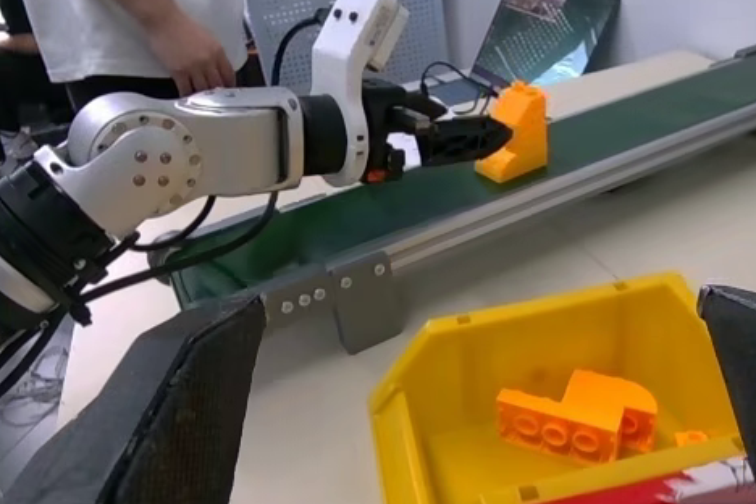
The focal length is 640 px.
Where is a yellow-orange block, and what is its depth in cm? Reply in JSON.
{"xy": [519, 107], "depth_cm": 43.6}
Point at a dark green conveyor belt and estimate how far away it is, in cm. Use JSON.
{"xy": [319, 230], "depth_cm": 40.7}
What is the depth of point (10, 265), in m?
0.29
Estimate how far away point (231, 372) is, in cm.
8.5
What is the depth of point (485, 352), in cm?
32.4
